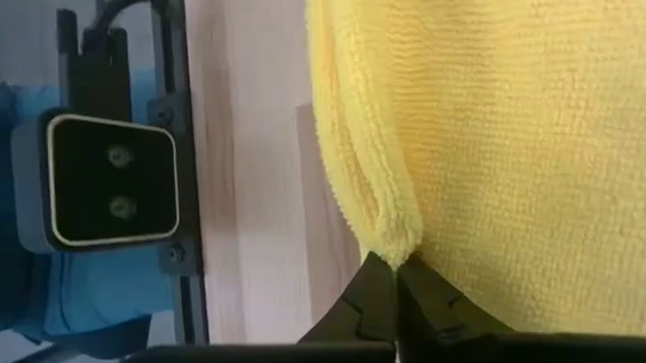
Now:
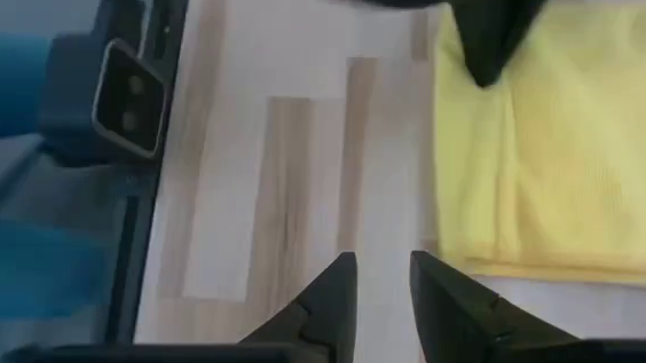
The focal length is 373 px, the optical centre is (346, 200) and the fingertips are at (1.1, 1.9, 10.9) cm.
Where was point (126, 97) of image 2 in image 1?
[116, 176]
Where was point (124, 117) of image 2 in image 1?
[112, 206]
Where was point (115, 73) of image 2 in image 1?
[89, 153]
